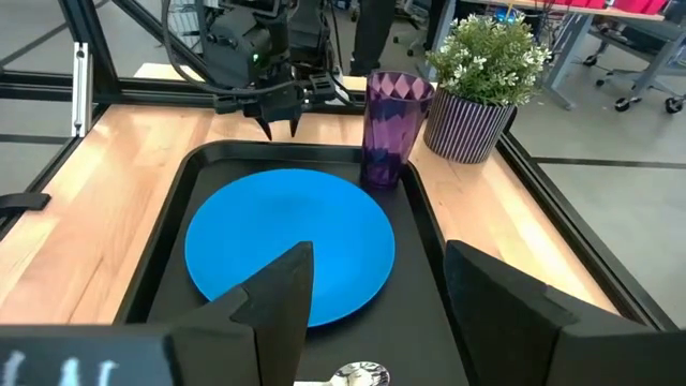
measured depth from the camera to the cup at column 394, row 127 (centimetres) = 44
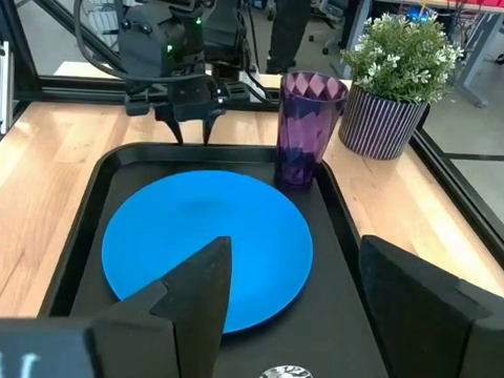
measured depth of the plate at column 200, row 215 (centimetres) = 44
